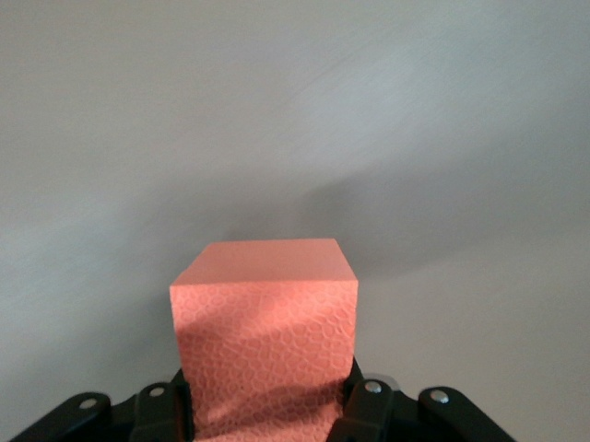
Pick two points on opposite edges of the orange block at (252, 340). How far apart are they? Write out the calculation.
True span ≈ 5.6 cm
Opposite edges: (178, 340), (353, 340)
Apparent span = 353 - 178 = 175 px
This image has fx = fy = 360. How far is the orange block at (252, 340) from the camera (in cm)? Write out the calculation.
Depth = focal length * true span / apparent span = 360 * 5.6 / 175 = 11.5 cm
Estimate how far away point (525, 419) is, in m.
0.264
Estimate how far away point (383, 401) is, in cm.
10.6
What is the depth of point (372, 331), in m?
0.253
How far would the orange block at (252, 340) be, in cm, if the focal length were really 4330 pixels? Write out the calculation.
Depth = focal length * true span / apparent span = 4330 * 5.6 / 175 = 138.6 cm
